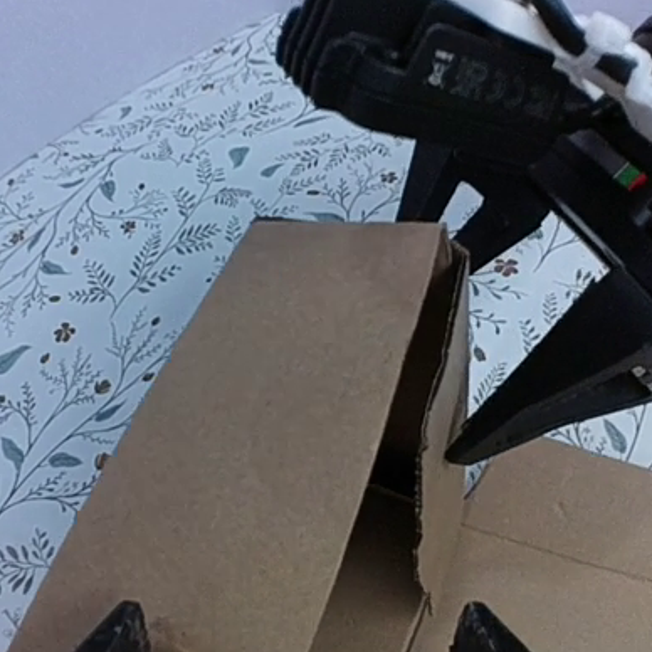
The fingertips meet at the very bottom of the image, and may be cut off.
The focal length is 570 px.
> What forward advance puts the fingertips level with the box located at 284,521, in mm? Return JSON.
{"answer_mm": 22}
